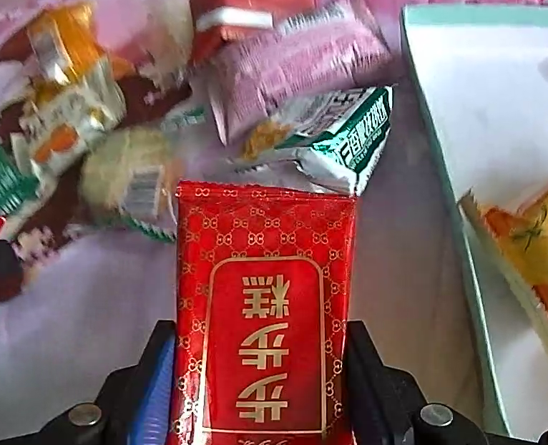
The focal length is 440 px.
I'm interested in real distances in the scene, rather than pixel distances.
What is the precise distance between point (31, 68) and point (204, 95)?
6.82 inches

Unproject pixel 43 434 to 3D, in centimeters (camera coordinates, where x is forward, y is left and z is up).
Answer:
(6.7, 4.2, -4.0)

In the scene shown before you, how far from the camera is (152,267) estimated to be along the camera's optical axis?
7.42 inches

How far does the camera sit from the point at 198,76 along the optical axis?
0.257 m

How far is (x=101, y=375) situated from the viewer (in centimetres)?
16.2

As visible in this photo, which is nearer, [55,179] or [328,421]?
[328,421]

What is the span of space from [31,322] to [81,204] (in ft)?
0.226

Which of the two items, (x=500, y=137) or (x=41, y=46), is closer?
(x=500, y=137)

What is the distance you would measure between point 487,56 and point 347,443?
23.0 cm

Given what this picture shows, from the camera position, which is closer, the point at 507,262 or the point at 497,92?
the point at 507,262

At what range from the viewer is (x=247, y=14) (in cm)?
22.5

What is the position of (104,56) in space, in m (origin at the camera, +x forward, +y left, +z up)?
(0.256, 0.109, 0.107)

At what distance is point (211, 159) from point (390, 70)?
0.104 m

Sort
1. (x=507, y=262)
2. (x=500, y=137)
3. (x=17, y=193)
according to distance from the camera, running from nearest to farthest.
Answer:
(x=507, y=262), (x=500, y=137), (x=17, y=193)

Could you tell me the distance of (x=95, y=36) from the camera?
0.319 m

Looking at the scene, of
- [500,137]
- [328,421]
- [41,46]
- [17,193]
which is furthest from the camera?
[41,46]

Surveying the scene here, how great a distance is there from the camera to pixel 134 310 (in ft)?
0.583

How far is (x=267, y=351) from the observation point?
10.4 cm

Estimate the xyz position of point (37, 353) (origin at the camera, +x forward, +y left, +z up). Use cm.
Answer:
(17.1, 10.6, -5.9)

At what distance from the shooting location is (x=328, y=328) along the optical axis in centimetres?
10.6

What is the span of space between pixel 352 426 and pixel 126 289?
0.124 m

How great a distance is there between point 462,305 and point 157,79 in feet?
0.732

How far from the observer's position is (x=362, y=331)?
10.8 cm
